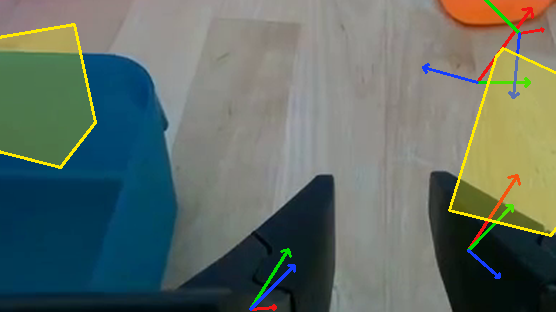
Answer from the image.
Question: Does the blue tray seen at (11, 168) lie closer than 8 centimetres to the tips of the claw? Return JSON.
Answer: {"result": false}

